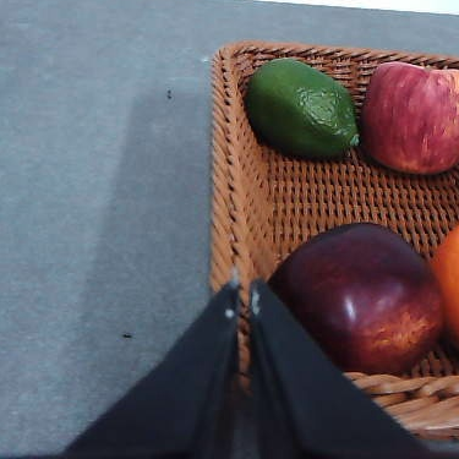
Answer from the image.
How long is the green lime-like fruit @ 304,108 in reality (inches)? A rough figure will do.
3 inches
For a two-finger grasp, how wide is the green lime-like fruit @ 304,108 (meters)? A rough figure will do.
0.06 meters
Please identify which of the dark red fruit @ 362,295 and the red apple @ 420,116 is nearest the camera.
the dark red fruit
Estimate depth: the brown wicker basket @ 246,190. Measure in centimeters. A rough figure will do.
26 centimeters
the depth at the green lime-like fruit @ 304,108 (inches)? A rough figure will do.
14 inches
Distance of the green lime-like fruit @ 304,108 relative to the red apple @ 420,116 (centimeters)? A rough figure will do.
7 centimeters
